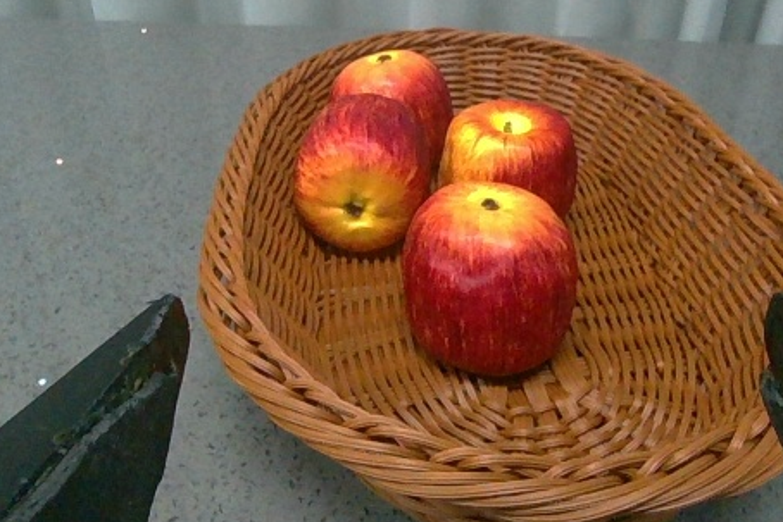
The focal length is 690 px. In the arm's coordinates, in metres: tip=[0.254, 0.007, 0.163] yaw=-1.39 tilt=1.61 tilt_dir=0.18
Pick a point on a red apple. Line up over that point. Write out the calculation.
Red apple: at (490, 255)
Going straight down, the gripper lands: below the picture
Gap right in the picture ≈ 0.024 m
Gap up in the picture ≈ 0.121 m
Picture right, in the arm's axes = (cos(yaw), sin(yaw)) = (cos(-1.39), sin(-1.39)) = (0.180, -0.984)
Picture up, in the arm's axes = (-sin(yaw), cos(yaw)) = (0.984, 0.180)
Move = gap right × picture right + gap up × picture up = 0.024 × (0.180, -0.984) + 0.121 × (0.984, 0.180) = (0.123, -0.002) m
New position = tip + move = (0.254, 0.007) + (0.123, -0.002) = (0.377, 0.005) m
Distance to move = √(0.123² + (-0.002)²) = 0.123 m
Already lined up (within 0.02 m)? 0.123 ≥ 0.02, so no
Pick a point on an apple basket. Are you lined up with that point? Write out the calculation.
Apple basket: at (642, 426)
Going straight down, the gripper lands: below the picture
Gap right in the picture ≈ 0.080 m
Gap up in the picture ≈ 0.093 m
Picture right, in the arm's axes = (cos(yaw), sin(yaw)) = (cos(-1.39), sin(-1.39)) = (0.180, -0.984)
Picture up, in the arm's axes = (-sin(yaw), cos(yaw)) = (0.984, 0.180)
Move = gap right × picture right + gap up × picture up = 0.080 × (0.180, -0.984) + 0.093 × (0.984, 0.180) = (0.106, -0.062) m
New position = tip + move = (0.254, 0.007) + (0.106, -0.062) = (0.360, -0.055) m
Distance to move = √(0.106² + (-0.062)²) = 0.123 m
Lined up (within 0.02 m)? 0.123 ≥ 0.02, so no
